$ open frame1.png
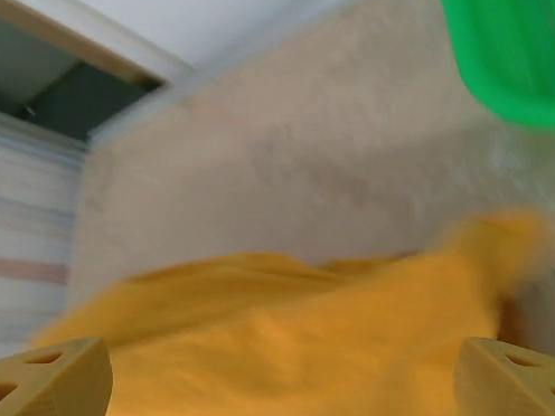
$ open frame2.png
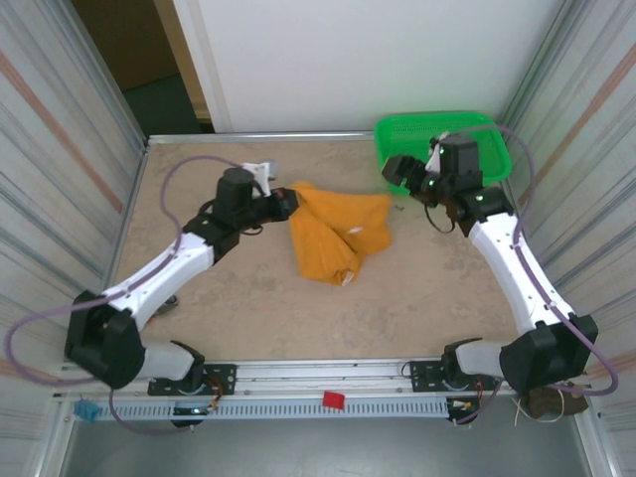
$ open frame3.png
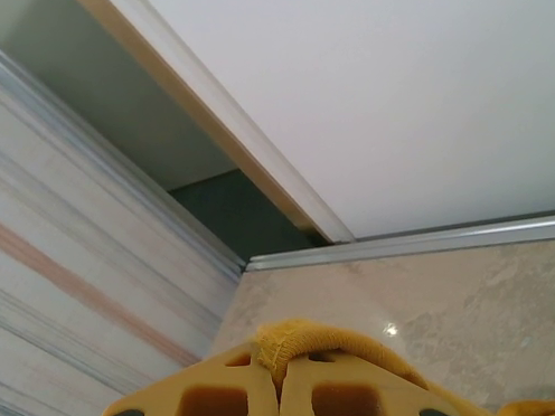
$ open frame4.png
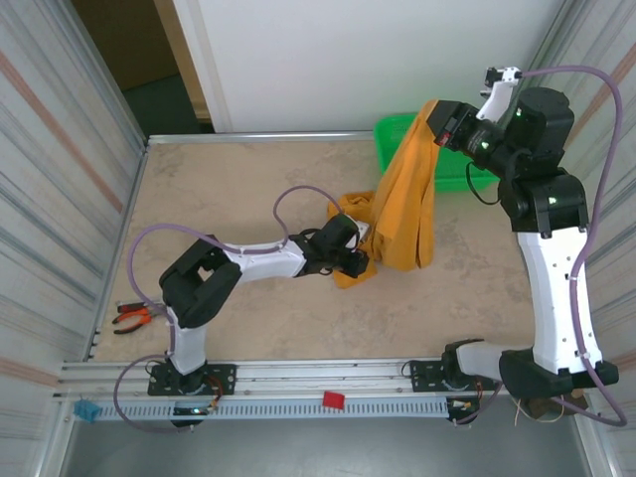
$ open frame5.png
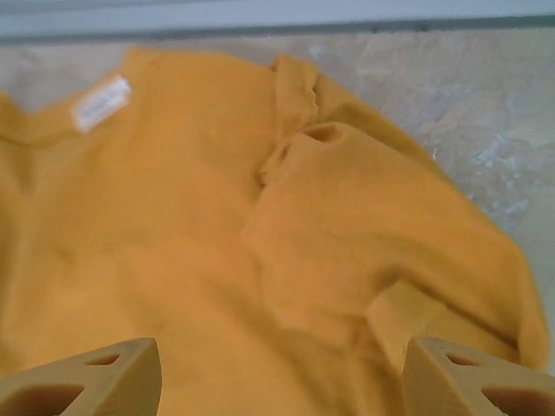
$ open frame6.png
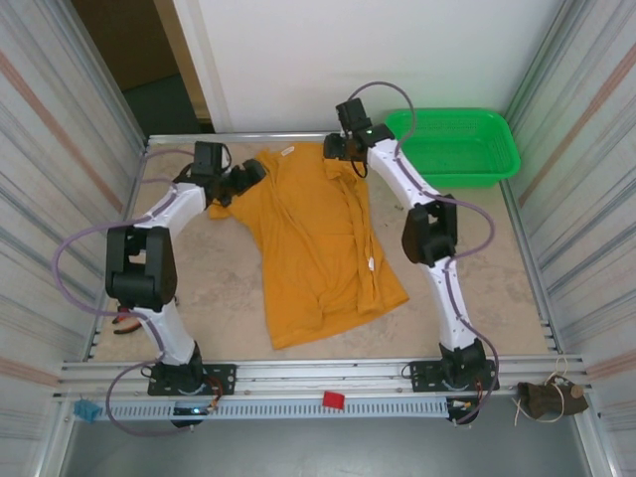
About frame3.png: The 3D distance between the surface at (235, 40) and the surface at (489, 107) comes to 0.38 meters.
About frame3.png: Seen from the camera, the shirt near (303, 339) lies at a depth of 0.08 meters.
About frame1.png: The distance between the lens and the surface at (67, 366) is 0.08 meters.
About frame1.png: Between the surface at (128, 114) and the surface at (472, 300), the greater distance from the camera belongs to the surface at (128, 114).
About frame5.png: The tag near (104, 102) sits 0.28 meters from the camera.
